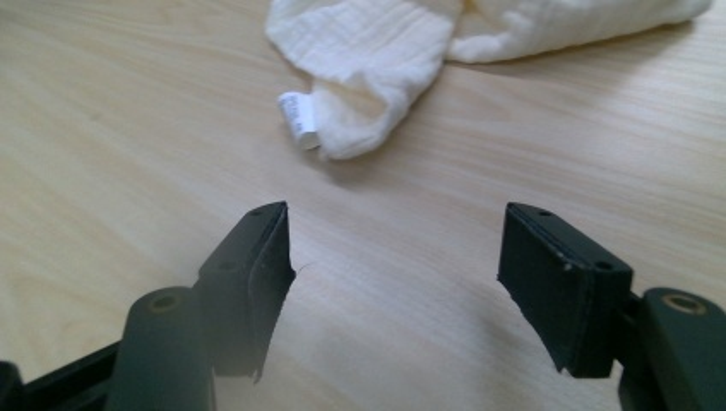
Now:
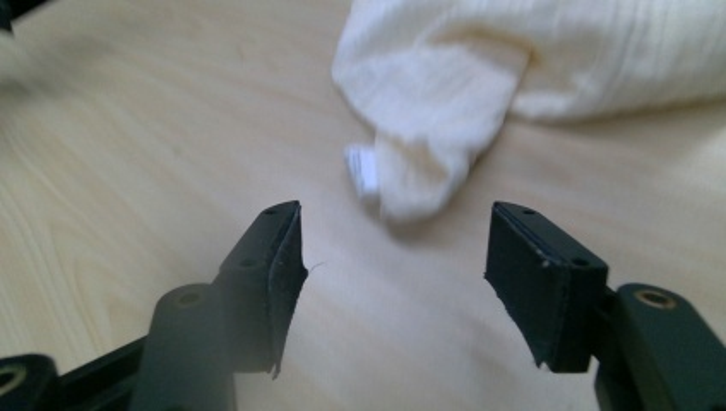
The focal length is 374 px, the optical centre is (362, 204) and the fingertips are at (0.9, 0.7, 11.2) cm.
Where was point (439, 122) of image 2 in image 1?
[377, 63]
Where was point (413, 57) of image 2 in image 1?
[348, 7]
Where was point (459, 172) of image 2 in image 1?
[399, 106]
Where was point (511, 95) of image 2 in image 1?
[448, 38]
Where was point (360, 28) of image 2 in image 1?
out of view
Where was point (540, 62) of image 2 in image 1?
[475, 6]
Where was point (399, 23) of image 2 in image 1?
out of view
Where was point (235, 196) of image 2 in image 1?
[164, 156]
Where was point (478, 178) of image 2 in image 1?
[418, 118]
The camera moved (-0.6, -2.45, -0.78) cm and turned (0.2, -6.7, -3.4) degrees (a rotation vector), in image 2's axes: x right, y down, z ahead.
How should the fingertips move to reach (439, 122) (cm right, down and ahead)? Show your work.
Match in image 1: (377, 63)
Lens distortion: small
With the camera's turn undone = (377, 63) rotated by (-0.2, 6.7, 3.4) degrees = (430, 65)
Shift in y = 65 − 122 = -57 px
Pixels from centre = 65 − 204 = -139 px
Depth = (focal length × move down − pixels from centre × move ahead) ÷ shift = (374 × (-2.45) − (-139) × (-0.78)) ÷ (-57) = (-916.3 − 108.42) ÷ (-57) = -1024.72 ÷ (-57) = 18.0 cm
Right of the camera = (x − centre x) × depth ÷ focal length = (439 − 362) × 18.0 ÷ 374 = 3.7 cm
Down from the camera = (y − centre y) × depth ÷ focal length = (122 − 204) × 18.0 ÷ 374 = -3.9 cm
Offset = (right, down, depth) − fingertips = (3.7, -3.9, 18.0) − (0.9, 0.7, 11.2) = (2.8, -4.6, 6.8) cm
Between the fingers? no
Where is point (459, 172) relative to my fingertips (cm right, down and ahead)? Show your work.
Match in image 1: (399, 106)
Lens distortion: small
With the camera's turn undone = (399, 106) rotated by (-0.2, 6.7, 3.4) degrees = (450, 109)
Shift in y = 109 − 172 = -63 px
Pixels from centre = 109 − 204 = -95 px
Depth = (focal length × move down − pixels from centre × move ahead) ÷ shift = (374 × (-2.45) − (-95) × (-0.78)) ÷ (-63) = (-916.3 − 74.1) ÷ (-63) = -990.4 ÷ (-63) = 15.7 cm
Right of the camera = (x − centre x) × depth ÷ focal length = (459 − 362) × 15.7 ÷ 374 = 4.1 cm
Down from the camera = (y − centre y) × depth ÷ focal length = (172 − 204) × 15.7 ÷ 374 = -1.3 cm
Offset = (right, down, depth) − fingertips = (4.1, -1.3, 15.7) − (0.9, 0.7, 11.2) = (3.2, -2.0, 4.5) cm
Between the fingers? no
